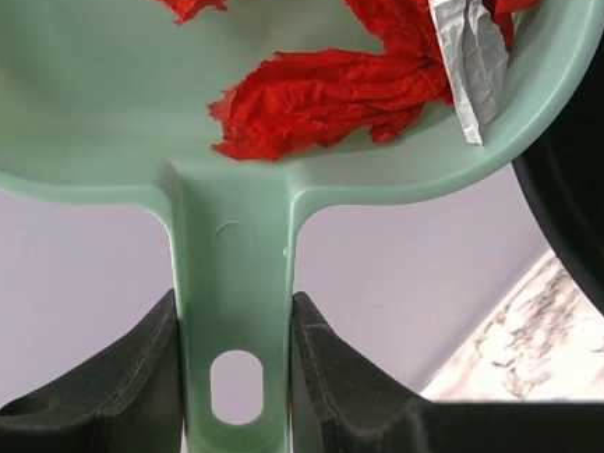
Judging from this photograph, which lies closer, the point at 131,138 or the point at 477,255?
the point at 131,138

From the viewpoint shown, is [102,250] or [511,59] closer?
[511,59]

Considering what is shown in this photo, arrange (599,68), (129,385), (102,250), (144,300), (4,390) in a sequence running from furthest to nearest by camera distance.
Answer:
(4,390), (144,300), (102,250), (599,68), (129,385)

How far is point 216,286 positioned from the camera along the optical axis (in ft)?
0.384

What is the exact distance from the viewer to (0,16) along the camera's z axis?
113 mm

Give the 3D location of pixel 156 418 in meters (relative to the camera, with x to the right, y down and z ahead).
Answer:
(-0.023, 0.031, 0.085)

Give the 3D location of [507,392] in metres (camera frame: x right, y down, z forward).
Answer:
(0.194, 0.158, 0.529)

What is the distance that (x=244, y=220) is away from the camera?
113mm

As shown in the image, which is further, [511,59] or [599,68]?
[599,68]

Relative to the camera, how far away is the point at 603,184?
15.4cm

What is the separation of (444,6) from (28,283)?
1.295 ft

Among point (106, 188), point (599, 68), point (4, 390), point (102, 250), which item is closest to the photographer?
point (106, 188)

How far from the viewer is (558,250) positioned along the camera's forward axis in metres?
0.149

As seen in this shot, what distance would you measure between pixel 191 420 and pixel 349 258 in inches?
12.28

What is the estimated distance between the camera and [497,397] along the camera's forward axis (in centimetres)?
54.0

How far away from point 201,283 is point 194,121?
3.7 centimetres

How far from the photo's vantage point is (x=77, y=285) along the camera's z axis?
41.6 centimetres

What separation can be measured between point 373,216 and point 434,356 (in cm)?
27.3

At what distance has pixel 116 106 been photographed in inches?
4.77

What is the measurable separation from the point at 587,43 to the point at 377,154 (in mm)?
43

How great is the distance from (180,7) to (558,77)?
0.245ft

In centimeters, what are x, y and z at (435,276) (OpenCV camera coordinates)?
(11.6, 4.4, 48.6)

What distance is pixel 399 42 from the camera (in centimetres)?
11.7
